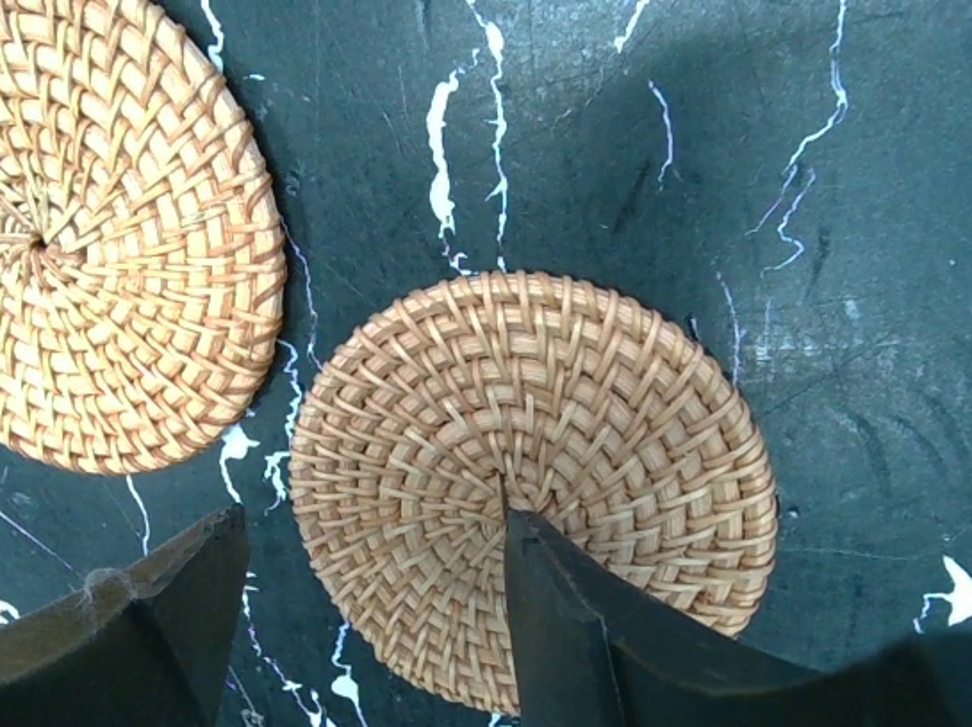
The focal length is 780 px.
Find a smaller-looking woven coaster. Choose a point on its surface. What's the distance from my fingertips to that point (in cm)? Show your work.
Where the fingertips would meet: pixel (369, 527), depth ≈ 14.9 cm
Smaller-looking woven coaster: pixel (516, 387), depth ≈ 13.8 cm
Ahead = object depth − fingertip depth = 13.8 − 14.9 = -1.1 cm
Right of the fingertips ≈ 2.7 cm
Down from the fingertips ≈ -2.6 cm
Straight-line distance = √(ahead² + right² + down²) = √((-1.1)² + 2.7² + (-2.6)²) = 3.9 cm
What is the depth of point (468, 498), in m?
0.149
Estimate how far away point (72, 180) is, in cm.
15.5
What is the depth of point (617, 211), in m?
0.134
